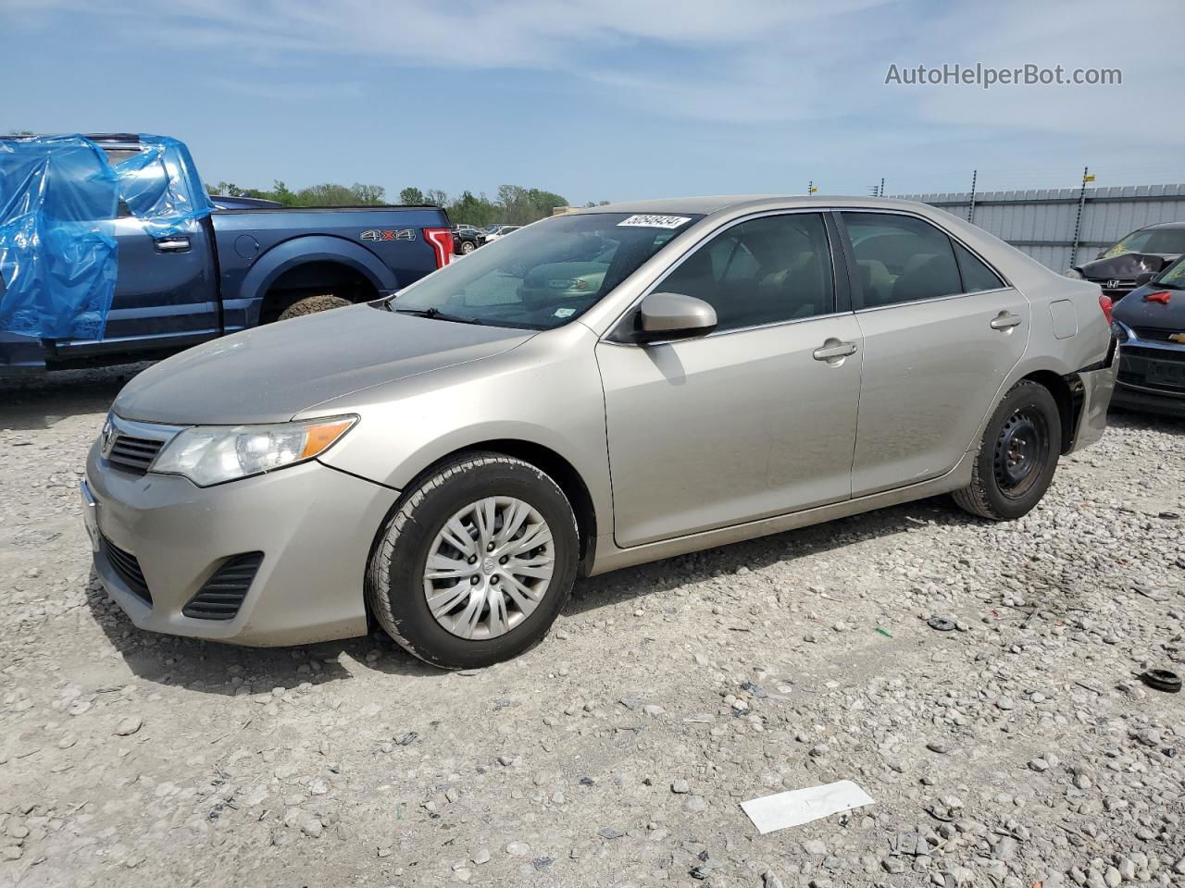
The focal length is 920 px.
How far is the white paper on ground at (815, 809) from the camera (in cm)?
257.6
